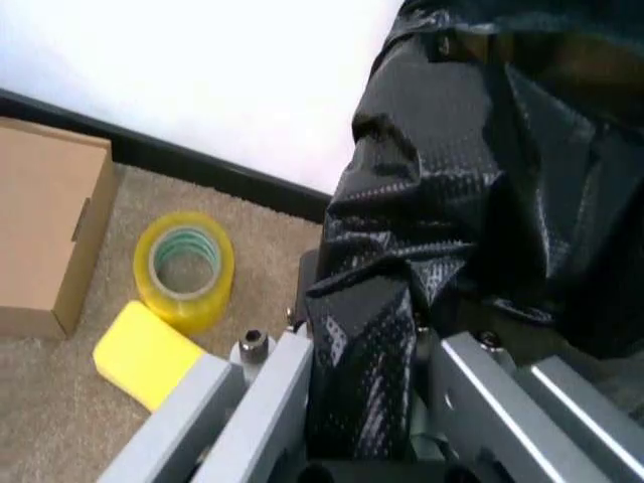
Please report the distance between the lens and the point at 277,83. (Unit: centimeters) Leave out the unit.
46.8

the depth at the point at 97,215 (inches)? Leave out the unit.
16.7

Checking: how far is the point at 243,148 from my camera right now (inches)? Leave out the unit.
20.8

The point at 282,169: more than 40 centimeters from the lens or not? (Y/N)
Y

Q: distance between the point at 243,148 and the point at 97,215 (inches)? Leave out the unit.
8.5

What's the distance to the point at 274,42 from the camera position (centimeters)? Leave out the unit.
43.5

